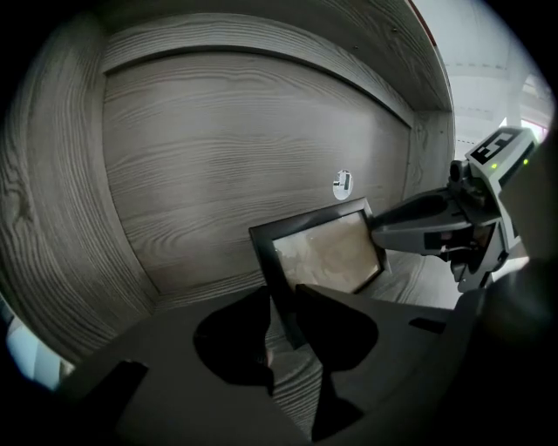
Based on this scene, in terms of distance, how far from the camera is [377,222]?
5.62 inches

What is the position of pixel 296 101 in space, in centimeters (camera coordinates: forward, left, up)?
(12.5, -2.0, 14.5)

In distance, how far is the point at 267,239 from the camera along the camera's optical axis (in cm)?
10.8

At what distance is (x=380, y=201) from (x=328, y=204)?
182mm

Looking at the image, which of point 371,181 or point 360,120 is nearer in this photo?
point 360,120

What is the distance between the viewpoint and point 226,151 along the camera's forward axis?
4.68 inches

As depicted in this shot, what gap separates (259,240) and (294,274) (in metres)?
0.04

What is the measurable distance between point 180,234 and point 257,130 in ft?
0.47

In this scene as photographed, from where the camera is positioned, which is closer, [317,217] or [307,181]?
[317,217]

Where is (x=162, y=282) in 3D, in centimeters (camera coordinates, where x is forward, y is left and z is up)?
(13.0, 15.5, -8.0)

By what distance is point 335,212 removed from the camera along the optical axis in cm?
12.7

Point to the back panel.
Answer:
(245, 149)

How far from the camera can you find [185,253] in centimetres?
13.5

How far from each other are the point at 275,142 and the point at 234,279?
7.25 inches

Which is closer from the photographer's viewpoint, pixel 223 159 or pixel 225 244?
pixel 223 159

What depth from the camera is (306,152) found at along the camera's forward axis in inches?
6.13

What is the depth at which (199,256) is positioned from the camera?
144 millimetres

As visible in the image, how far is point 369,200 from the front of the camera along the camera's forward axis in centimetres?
24.9
